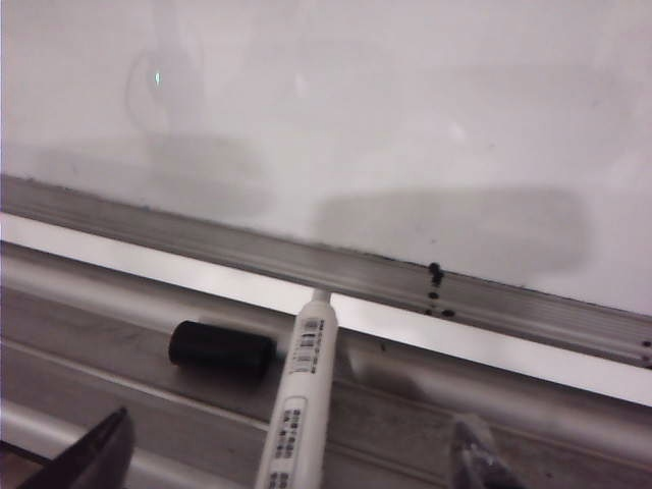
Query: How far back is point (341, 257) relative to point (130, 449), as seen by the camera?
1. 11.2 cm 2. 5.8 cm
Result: 2
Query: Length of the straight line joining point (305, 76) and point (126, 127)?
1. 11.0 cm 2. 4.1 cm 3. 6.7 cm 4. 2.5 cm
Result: 3
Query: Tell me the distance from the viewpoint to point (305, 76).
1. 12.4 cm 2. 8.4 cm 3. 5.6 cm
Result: 1
